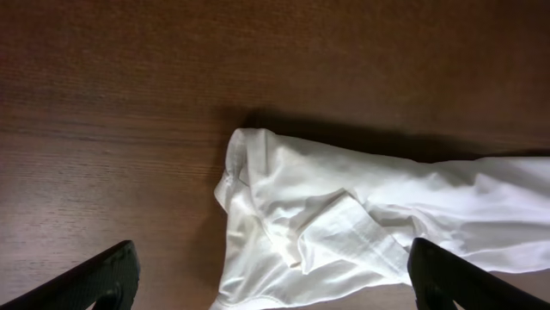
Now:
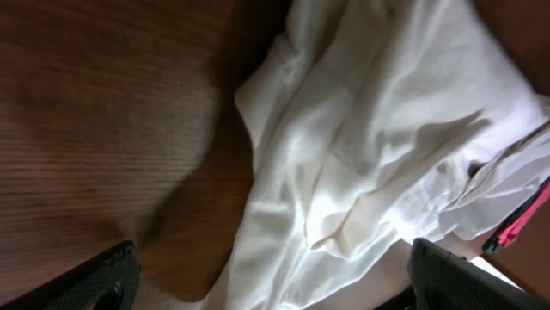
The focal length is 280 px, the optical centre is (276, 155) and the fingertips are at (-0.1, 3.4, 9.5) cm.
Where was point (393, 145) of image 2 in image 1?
[285, 208]
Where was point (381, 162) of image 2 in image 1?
[283, 217]
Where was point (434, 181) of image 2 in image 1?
[372, 228]
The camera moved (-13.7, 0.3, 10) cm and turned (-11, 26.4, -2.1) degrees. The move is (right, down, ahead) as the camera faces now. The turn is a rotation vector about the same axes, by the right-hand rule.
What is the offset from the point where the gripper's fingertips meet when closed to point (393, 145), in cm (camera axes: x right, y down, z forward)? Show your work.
Match in image 1: (285, 208)
Lens distortion: small
Corrected for the turn = (285, 208) rotated by (11, -26.4, 2.1) degrees = (148, 153)
Parallax in x = 148 − 393 = -245 px
Pixels from centre = 148 − 276 = -128 px
Depth = (focal length × move right − pixels from centre × move ahead) / parallax = (280 × (-13.7) − (-128) × 10) / (-245) = (-3836 − (-1280)) / (-245) = -2556 / (-245) = 10.4 cm
Right of the camera = (x − centre x) × depth / focal length = (393 − 276) × 10.4 / 280 = 4.3 cm
Down from the camera = (y − centre y) × depth / focal length = (145 − 155) × 10.4 / 280 = -0.4 cm
From the fingertips = (right, down, depth) − fingertips = (4.3, -0.4, 10.4) − (-0.1, 3.4, 9.5) = (4.4, -3.8, 0.9) cm
Is that point where the fingertips would close? no
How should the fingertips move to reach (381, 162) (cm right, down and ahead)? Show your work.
Match in image 1: (283, 217)
Lens distortion: small
Corrected for the turn = (283, 217) rotated by (11, -26.4, 2.1) degrees = (145, 162)
Parallax in x = 145 − 381 = -236 px
Pixels from centre = 145 − 276 = -131 px
Depth = (focal length × move right − pixels from centre × move ahead) / parallax = (280 × (-13.7) − (-131) × 10) / (-236) = (-3836 − (-1310)) / (-236) = -2526 / (-236) = 10.7 cm
Right of the camera = (x − centre x) × depth / focal length = (381 − 276) × 10.7 / 280 = 4.0 cm
Down from the camera = (y − centre y) × depth / focal length = (162 − 155) × 10.7 / 280 = 0.3 cm
From the fingertips = (right, down, depth) − fingertips = (4.0, 0.3, 10.7) − (-0.1, 3.4, 9.5) = (4.1, -3.1, 1.2) cm
Is that point where the fingertips would close? no
